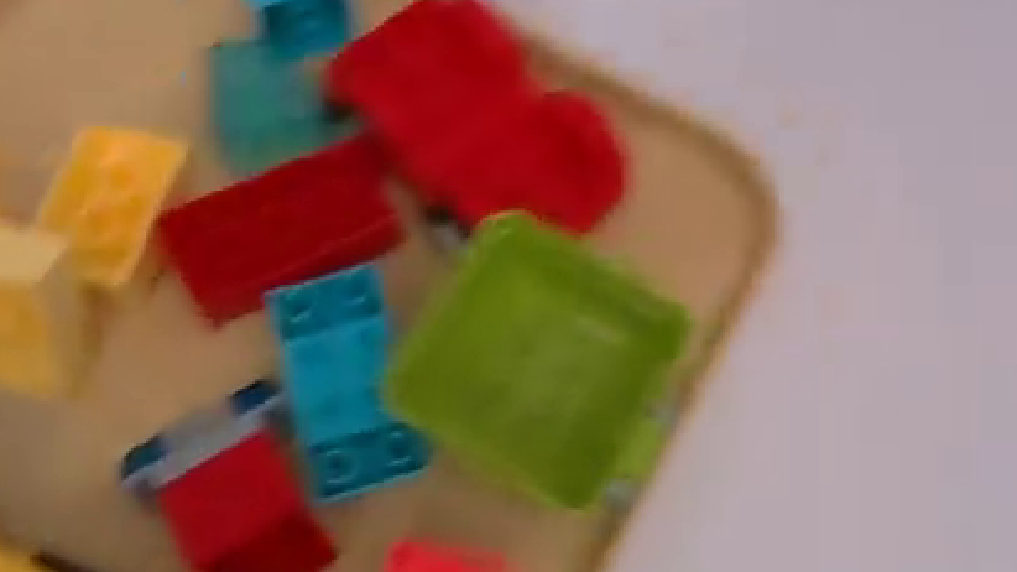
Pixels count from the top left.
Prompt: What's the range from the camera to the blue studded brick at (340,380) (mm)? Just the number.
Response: 277

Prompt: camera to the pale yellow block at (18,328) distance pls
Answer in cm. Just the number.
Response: 27.1

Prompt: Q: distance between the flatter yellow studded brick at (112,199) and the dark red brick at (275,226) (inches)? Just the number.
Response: 2.0

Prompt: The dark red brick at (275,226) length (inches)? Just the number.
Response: 2.6

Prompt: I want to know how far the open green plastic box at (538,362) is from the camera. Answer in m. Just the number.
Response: 0.276

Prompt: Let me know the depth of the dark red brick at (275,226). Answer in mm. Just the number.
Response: 287

